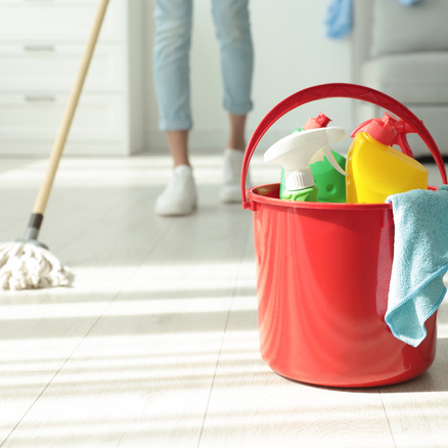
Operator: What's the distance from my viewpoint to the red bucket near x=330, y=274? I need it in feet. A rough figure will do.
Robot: ~5 ft.
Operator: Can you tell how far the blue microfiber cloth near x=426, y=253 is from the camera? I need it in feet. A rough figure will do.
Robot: ~5 ft.
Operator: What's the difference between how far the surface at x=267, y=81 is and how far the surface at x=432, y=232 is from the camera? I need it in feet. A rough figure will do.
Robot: ~13 ft.
